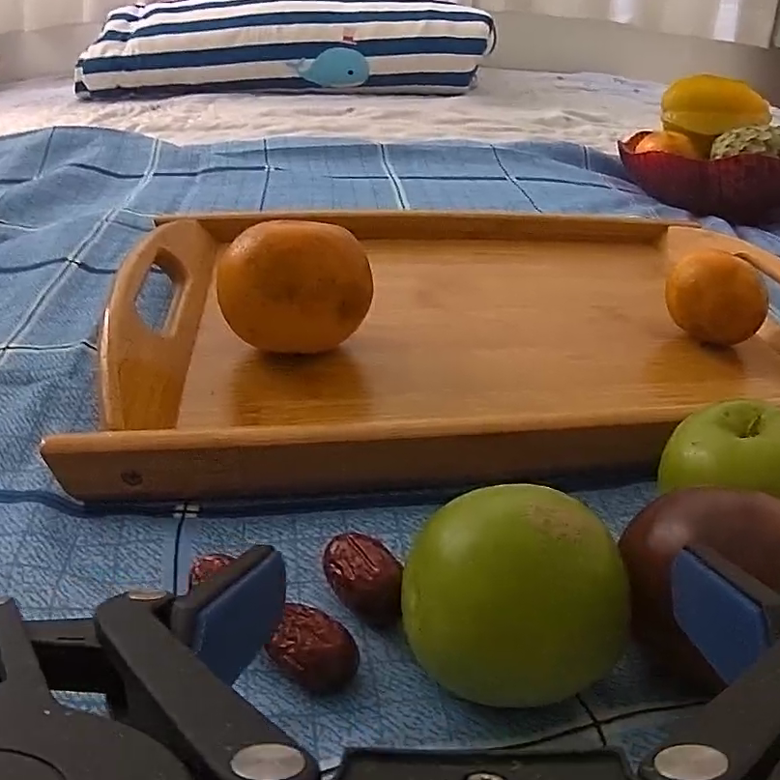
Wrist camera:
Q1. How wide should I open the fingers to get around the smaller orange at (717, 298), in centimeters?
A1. Best guess: 5.3 cm.

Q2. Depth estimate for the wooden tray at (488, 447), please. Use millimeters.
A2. The wooden tray at (488, 447) sits about 247 mm away.

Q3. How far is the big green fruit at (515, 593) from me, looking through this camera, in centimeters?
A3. I'd estimate 15.7 cm.

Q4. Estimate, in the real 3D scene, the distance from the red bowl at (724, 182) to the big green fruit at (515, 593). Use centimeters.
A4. Roughly 55.0 cm.

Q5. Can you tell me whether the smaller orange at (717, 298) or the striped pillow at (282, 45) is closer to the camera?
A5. I'd say the smaller orange.

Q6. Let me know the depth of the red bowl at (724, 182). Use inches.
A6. Looks like 24.1 in.

